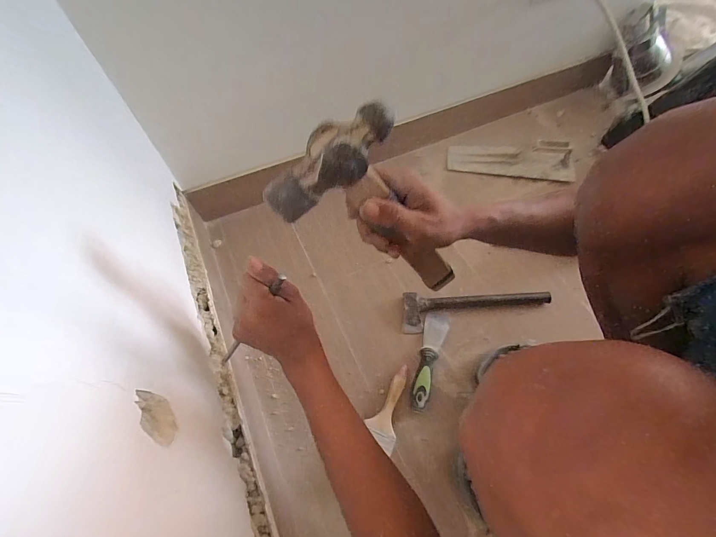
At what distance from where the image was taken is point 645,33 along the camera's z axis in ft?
2.657

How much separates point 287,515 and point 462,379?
341 millimetres

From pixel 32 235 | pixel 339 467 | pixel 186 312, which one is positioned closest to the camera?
pixel 339 467

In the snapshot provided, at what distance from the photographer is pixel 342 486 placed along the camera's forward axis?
1.030 feet

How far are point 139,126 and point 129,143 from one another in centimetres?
3.5

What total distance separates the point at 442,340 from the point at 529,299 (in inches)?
7.45

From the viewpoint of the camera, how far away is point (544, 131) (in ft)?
3.044

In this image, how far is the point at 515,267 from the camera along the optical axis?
650 millimetres

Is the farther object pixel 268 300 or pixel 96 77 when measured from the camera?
pixel 96 77

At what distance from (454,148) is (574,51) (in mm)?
385

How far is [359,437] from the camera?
0.347 meters

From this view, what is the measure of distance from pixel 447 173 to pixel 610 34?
552 millimetres

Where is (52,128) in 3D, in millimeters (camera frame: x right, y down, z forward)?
(-442, -203, 471)

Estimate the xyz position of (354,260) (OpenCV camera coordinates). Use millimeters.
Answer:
(-8, -18, 693)

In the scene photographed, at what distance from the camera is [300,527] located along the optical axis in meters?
0.467

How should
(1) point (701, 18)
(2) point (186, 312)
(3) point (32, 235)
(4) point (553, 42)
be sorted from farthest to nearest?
(1) point (701, 18)
(4) point (553, 42)
(3) point (32, 235)
(2) point (186, 312)

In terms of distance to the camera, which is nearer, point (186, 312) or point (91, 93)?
point (186, 312)

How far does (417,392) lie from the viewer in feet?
1.738

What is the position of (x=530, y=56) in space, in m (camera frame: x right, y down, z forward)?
(0.418, -0.515, 0.790)

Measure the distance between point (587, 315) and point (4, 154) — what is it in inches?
39.64

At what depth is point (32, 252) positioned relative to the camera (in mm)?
519

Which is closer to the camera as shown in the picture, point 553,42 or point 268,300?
point 268,300

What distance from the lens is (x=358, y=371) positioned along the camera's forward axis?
57.0cm
